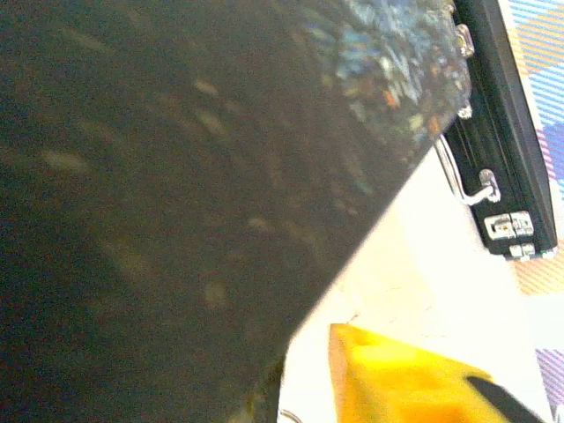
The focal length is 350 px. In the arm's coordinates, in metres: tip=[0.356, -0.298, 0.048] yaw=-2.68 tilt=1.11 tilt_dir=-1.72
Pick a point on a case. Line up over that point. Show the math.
Case: pixel (507, 123)
Going straight down, the gripper lands at: (215, 344)
Error right in the picture ~ 0.273 m
Error up in the picture ~ 0.192 m
Picture right, in the arm's axes = (cos(yaw), sin(yaw)) = (cos(-2.68), sin(-2.68)) = (-0.895, -0.445)
Picture up, in the arm's axes = (-sin(yaw), cos(yaw)) = (0.445, -0.895)
Move = error right * picture right + error up * picture up = 0.273 * (-0.895, -0.445) + 0.192 * (0.445, -0.895) = (-0.159, -0.293) m
New position = tip + move = (0.356, -0.298) + (-0.159, -0.293) = (0.197, -0.591) m
Distance to move = sqrt((-0.159)**2 + (-0.293)**2) = 0.333 m
Already lined up (within 0.02 m)? 0.333 >= 0.02, so no
